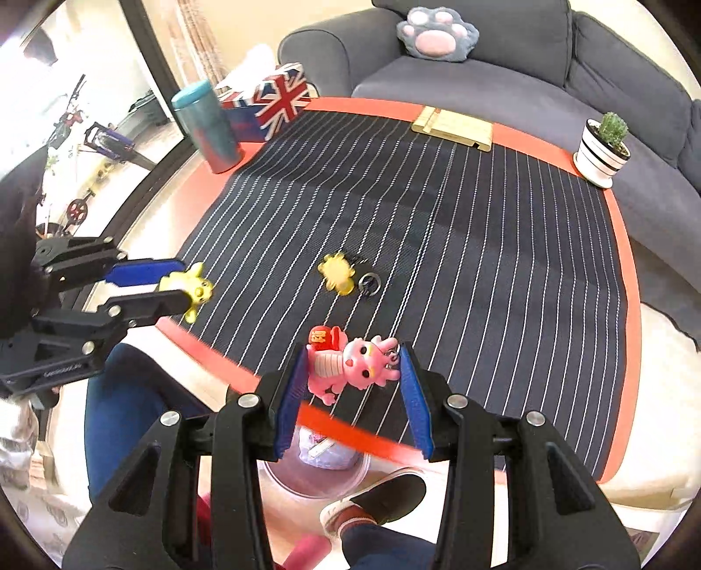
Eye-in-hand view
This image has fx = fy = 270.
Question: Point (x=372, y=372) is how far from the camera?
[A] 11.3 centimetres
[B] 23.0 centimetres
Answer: [A]

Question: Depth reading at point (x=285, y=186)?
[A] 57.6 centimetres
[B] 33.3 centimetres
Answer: [B]

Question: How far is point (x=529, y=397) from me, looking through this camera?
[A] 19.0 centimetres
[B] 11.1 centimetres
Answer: [A]

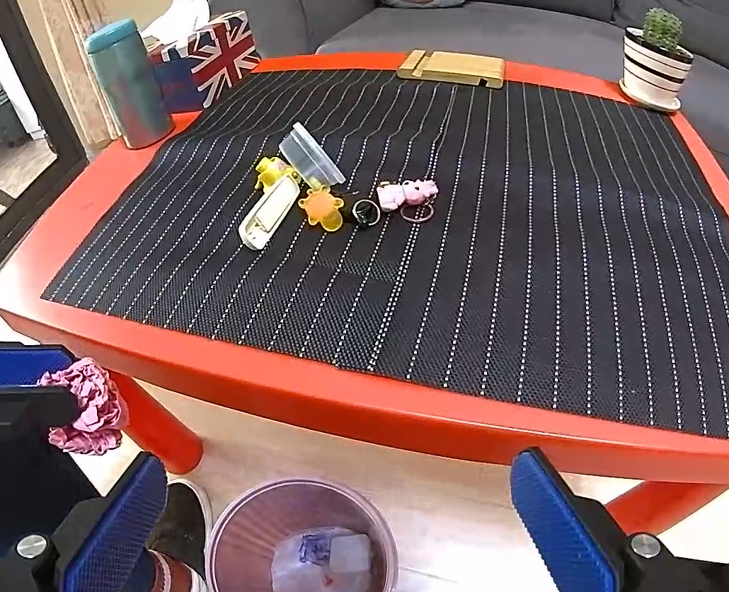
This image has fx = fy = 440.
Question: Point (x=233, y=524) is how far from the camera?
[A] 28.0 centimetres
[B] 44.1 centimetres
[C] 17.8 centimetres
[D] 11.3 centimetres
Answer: [B]

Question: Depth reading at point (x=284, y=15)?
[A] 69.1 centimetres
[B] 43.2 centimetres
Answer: [A]

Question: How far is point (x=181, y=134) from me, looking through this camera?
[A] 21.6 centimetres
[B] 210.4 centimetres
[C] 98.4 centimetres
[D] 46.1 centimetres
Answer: [D]

